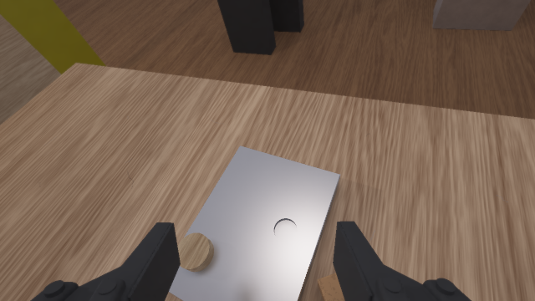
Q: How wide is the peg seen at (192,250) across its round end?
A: 2.3 cm
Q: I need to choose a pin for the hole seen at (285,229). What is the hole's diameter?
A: 1.6 cm
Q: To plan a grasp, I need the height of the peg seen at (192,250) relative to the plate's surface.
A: 0.9 cm
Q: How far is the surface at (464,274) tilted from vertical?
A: 90 degrees
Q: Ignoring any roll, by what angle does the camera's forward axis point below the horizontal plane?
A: 53 degrees
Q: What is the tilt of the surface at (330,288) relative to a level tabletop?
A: 0 degrees
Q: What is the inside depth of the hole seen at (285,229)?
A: 0.4 cm
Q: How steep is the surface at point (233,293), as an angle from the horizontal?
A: 0 degrees
